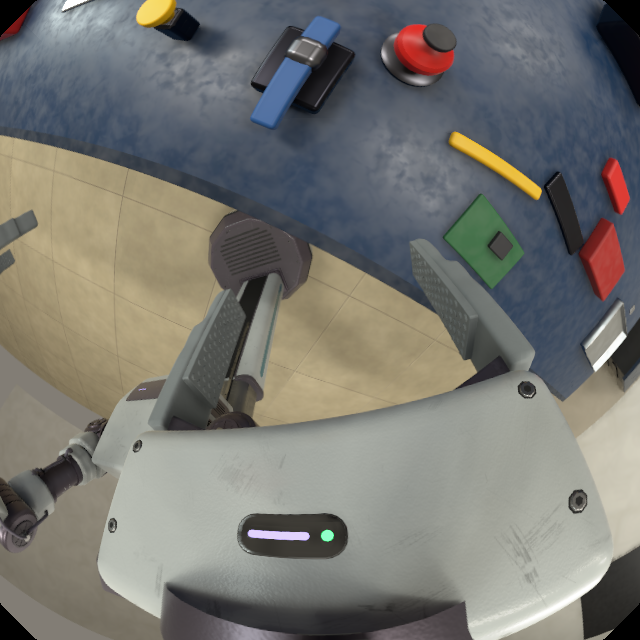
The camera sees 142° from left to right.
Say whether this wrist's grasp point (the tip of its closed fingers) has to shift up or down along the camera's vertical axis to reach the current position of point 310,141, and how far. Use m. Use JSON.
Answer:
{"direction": "up", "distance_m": 0.303}

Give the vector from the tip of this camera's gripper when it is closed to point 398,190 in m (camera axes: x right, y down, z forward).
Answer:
(0.154, -0.232, 0.303)

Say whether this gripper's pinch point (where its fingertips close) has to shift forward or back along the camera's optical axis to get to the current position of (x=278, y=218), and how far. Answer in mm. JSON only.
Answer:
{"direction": "forward", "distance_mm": 340}

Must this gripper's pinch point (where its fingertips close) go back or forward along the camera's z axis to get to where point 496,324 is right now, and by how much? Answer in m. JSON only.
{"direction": "back", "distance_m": 0.078}

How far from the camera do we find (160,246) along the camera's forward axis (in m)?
1.359

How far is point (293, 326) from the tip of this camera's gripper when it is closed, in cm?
161.5

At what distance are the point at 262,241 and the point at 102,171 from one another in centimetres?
123.9

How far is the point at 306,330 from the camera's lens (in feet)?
5.807

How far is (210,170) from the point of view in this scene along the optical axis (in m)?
0.415

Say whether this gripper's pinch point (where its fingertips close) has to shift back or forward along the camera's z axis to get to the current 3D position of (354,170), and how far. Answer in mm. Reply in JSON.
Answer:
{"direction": "forward", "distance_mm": 282}

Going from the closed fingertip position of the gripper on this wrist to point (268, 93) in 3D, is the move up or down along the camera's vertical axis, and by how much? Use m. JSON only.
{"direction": "up", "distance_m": 0.315}

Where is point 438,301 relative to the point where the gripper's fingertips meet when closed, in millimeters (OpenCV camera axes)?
(52, 14, -39)

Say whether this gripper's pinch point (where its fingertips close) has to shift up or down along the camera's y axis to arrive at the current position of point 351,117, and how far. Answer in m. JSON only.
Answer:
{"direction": "up", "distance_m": 0.343}

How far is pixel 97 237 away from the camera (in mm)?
1266

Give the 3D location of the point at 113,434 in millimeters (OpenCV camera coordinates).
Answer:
(-413, 229, 362)

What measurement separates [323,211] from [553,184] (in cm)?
57.3

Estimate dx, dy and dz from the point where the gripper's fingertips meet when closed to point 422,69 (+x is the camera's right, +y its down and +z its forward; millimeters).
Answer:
(161, -372, 100)

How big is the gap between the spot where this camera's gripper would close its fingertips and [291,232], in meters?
0.395

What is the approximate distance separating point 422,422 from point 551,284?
877mm

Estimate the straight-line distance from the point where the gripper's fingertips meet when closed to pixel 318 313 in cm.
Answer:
154.0
